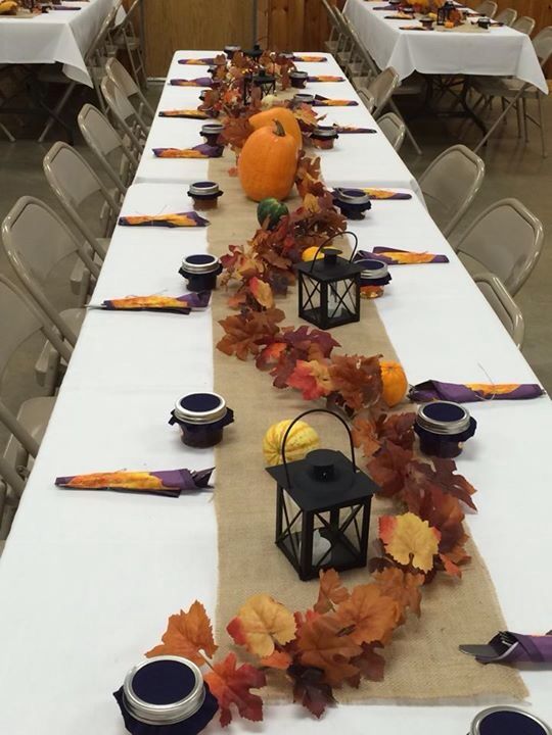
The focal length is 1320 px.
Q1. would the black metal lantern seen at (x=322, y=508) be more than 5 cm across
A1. Yep.

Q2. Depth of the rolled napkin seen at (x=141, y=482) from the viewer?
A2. 184 cm.

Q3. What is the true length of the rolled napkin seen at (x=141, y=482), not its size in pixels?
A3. 21 cm.

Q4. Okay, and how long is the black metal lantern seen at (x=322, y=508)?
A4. 20 cm.

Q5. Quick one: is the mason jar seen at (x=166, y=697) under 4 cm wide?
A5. Nope.

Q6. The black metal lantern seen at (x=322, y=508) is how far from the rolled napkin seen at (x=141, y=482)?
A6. 34 cm.

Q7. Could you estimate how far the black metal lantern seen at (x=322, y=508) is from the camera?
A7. 160 cm.

